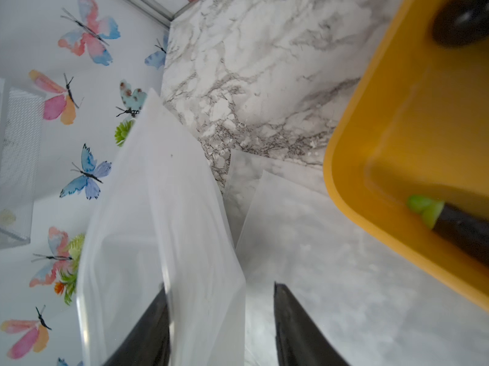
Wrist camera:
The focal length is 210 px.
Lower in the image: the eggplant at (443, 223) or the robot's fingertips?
The robot's fingertips
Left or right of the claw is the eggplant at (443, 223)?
Right
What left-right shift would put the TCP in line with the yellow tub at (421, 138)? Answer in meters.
0.191 m right
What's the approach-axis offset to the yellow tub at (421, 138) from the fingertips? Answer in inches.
About 5.1 in
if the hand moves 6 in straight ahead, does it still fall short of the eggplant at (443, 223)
No
